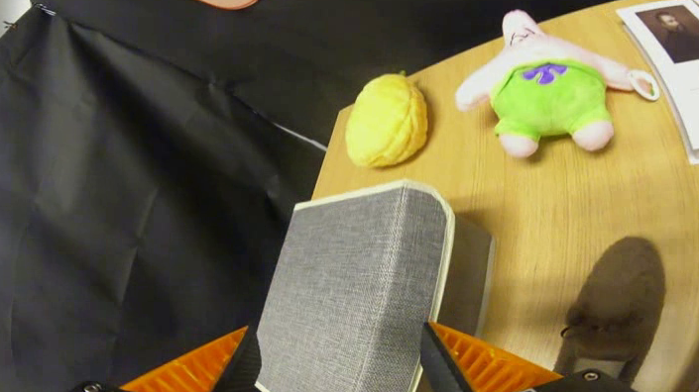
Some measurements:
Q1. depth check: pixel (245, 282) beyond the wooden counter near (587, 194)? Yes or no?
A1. Yes.

